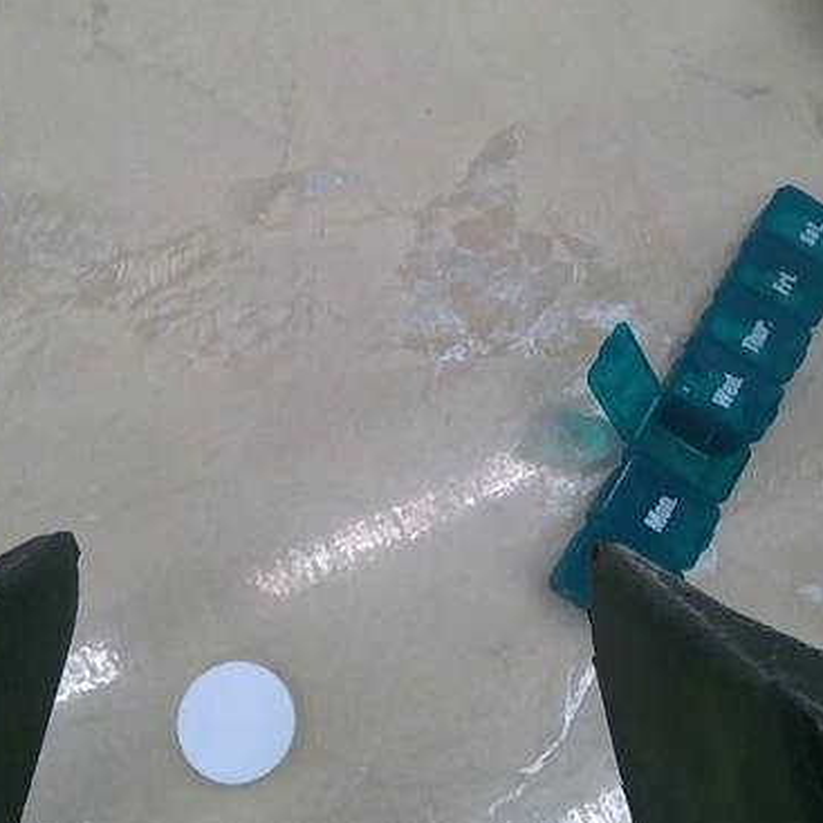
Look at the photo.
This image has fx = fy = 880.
I'm curious how wide the white round cap is.
(A) 3.9 cm
(B) 7.9 cm
(C) 16.4 cm
(D) 1.9 cm
=> A
Guess how far the white round cap is from the lens.
(A) 44.9 cm
(B) 29.1 cm
=> B
Along the viewing direction, how far away is the teal pill-organiser strip located at <689, 429>?
(A) 142.3 cm
(B) 68.1 cm
(C) 32.6 cm
=> C
